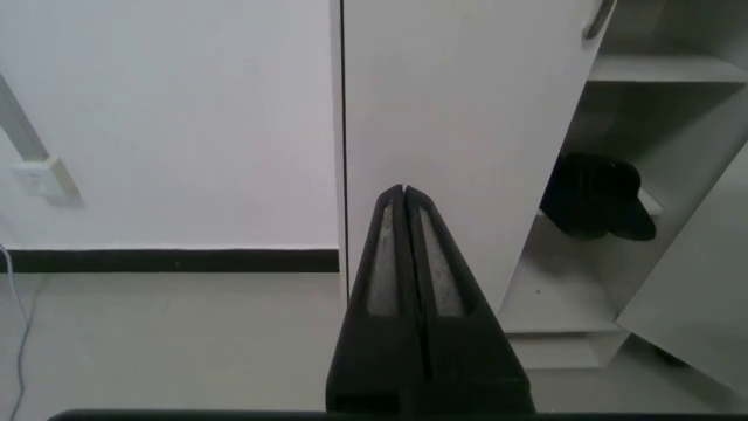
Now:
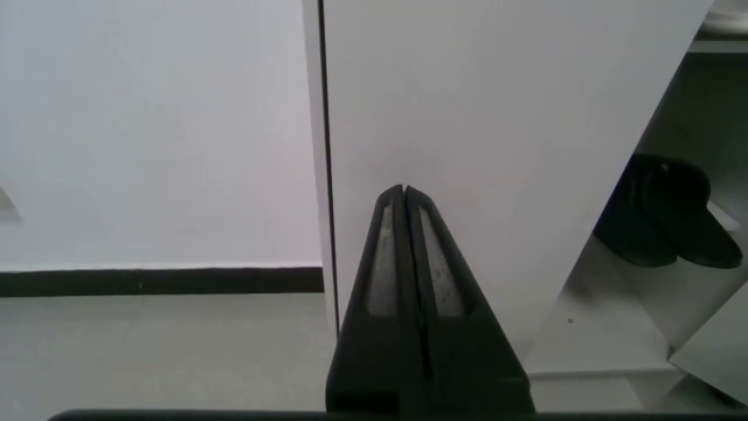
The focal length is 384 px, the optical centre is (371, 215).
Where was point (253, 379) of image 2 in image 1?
[276, 340]
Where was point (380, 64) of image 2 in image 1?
[389, 95]
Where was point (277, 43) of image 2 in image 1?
[304, 65]
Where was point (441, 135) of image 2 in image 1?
[429, 140]
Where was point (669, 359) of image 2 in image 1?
[615, 321]
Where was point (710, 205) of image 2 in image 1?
[641, 193]
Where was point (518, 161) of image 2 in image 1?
[482, 159]
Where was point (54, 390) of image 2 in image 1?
[113, 346]
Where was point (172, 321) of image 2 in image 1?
[206, 293]
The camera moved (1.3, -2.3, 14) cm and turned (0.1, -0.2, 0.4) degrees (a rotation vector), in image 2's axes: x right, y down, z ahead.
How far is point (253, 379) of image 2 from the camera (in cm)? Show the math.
Match in image 1: (276, 340)
Lens distortion: small
Without the rotation = (276, 340) rotated by (-0.1, 0.2, -0.4) degrees = (278, 341)
Shift in y = 341 - 379 = -38 px
Pixels from centre = 341 - 215 = 126 px
Depth = (focal length * move down - pixels from centre * move ahead) / shift = (384 * (-2.3) - 126 * 14) / (-38) = (-883.2 - 1764) / (-38) = -2647.2 / (-38) = 69.7 cm
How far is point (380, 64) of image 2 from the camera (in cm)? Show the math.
Match in image 1: (389, 95)
Lens distortion: small
Without the rotation = (389, 95) rotated by (-0.1, 0.2, -0.4) degrees = (389, 96)
Shift in y = 96 - 64 = 32 px
Pixels from centre = 96 - 215 = -119 px
Depth = (focal length * move down - pixels from centre * move ahead) / shift = (384 * (-2.3) - (-119) * 14) / 32 = (-883.2 - (-1666)) / 32 = 782.8 / 32 = 24.5 cm
